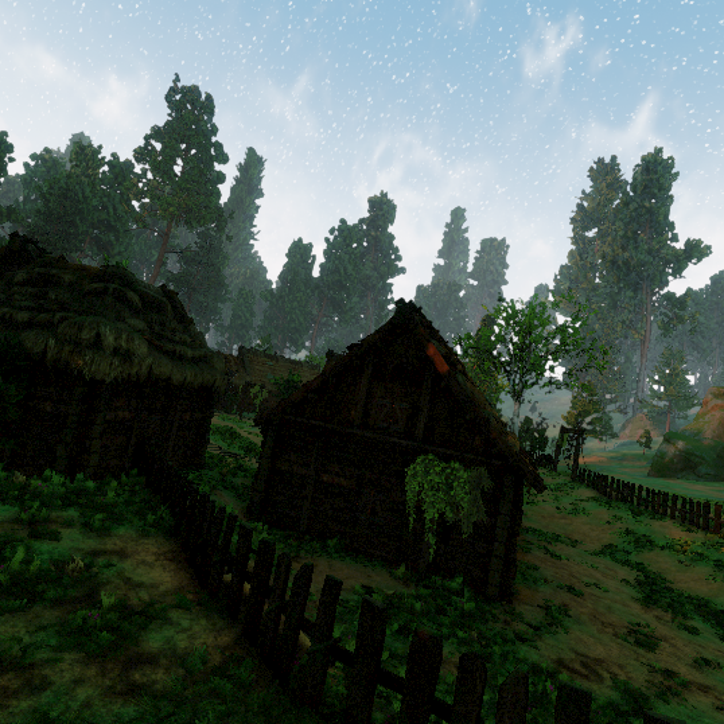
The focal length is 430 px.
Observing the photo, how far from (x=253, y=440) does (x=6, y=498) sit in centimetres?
2182

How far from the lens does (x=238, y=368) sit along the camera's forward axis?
168ft

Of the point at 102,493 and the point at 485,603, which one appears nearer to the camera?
the point at 102,493

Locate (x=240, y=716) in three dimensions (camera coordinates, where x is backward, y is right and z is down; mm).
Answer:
(-4179, -1194, 3462)

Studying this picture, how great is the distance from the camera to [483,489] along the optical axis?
40.2ft

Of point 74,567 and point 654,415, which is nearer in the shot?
point 74,567

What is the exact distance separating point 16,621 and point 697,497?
40.0 m

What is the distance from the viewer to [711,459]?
44.3 m

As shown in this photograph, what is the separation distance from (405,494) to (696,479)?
45.7 metres

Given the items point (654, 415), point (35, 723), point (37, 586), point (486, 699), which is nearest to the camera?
point (35, 723)

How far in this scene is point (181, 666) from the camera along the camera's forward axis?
4683mm

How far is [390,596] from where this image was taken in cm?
1052

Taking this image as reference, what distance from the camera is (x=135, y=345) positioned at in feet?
39.0

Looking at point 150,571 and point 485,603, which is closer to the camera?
point 150,571

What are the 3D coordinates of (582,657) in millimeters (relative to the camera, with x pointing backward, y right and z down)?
(-9471, 4777, 6433)

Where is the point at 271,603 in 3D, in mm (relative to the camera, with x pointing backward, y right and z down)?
(-5294, -1128, 2984)

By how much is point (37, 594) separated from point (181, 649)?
81.6 inches

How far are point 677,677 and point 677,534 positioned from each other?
42.1 feet

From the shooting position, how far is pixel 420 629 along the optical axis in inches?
158

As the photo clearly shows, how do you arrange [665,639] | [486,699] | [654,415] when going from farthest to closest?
[654,415] → [665,639] → [486,699]

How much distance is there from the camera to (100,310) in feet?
39.8

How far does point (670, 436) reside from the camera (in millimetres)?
47936

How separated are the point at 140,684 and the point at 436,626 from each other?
7.04 meters
